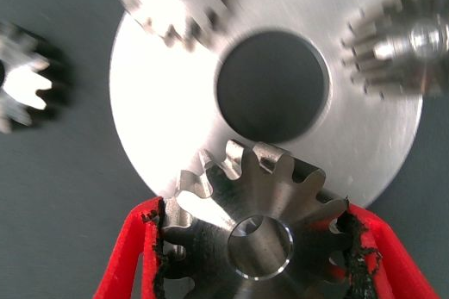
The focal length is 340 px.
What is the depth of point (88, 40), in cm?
14.5
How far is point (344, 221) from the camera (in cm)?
8.8
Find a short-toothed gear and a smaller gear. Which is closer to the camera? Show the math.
Short-toothed gear: at (257, 213), depth ≈ 8.0 cm
Smaller gear: at (412, 41), depth ≈ 12.4 cm
Compare the depths: 8.0 < 12.4
Answer: short-toothed gear
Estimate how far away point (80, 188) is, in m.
0.150
